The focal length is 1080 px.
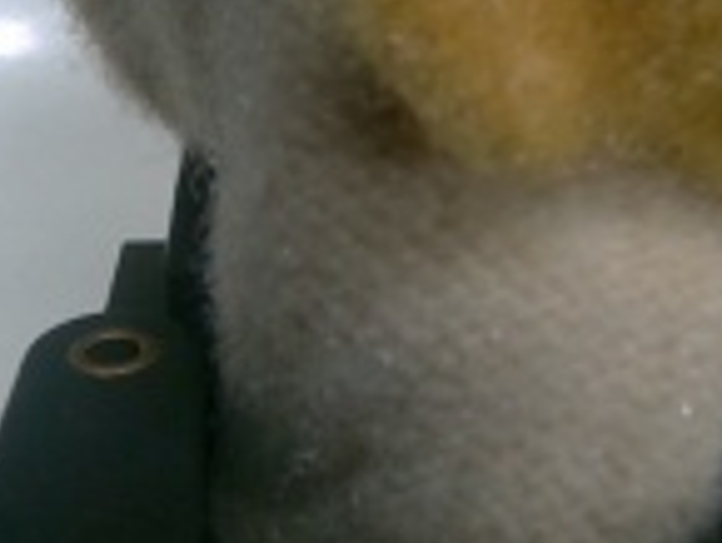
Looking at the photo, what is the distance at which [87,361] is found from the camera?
0.261ft

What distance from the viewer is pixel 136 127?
211 millimetres

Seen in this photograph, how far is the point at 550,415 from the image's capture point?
0.062m

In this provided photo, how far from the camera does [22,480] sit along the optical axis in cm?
6.5

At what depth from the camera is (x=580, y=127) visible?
0.188 feet

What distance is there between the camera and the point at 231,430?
0.239 ft

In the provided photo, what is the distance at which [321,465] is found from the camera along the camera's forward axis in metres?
0.067

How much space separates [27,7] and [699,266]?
177 mm

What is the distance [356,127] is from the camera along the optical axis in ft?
0.198

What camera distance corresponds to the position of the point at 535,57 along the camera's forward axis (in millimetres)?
54

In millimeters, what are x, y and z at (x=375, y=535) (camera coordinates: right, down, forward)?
(1, 16, 66)

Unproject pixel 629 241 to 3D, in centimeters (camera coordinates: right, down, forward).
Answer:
(1.5, -0.2, 6.1)

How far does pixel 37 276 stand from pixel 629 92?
0.162 metres

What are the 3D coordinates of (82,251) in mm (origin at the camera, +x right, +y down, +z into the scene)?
(-53, -4, 204)
